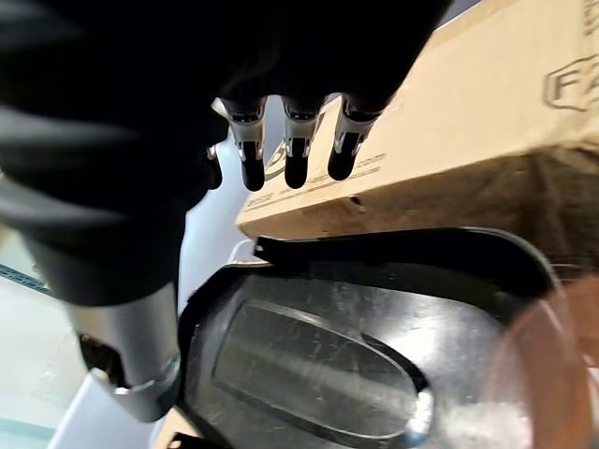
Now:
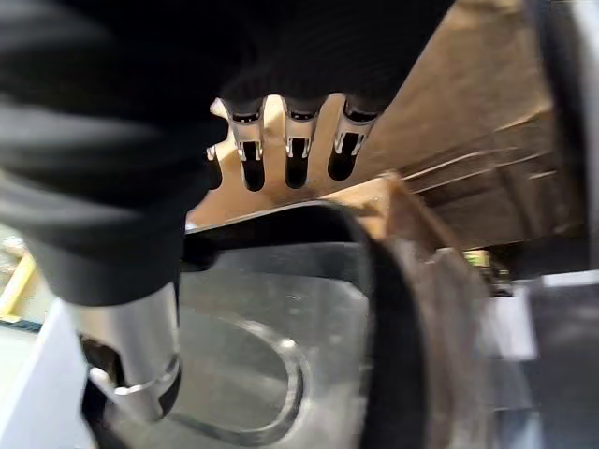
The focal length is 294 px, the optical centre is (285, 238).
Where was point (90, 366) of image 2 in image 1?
on the gripper
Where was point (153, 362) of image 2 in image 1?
on the gripper
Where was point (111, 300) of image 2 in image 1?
on the gripper
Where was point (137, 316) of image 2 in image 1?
on the gripper
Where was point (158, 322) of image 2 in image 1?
on the gripper
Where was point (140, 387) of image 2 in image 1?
on the gripper
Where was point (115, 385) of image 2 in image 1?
on the gripper
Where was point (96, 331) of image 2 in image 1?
on the gripper
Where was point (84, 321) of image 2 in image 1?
on the gripper
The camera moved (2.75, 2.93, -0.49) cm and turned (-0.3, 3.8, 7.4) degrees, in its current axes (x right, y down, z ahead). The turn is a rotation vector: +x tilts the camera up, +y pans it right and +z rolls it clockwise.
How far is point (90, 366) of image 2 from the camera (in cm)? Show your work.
Same point in image 1: it moves with the camera, so can't triangulate
Depth ≈ 7.4 cm
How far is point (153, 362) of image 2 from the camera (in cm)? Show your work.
Same point in image 1: it moves with the camera, so can't triangulate
Depth ≈ 7.6 cm
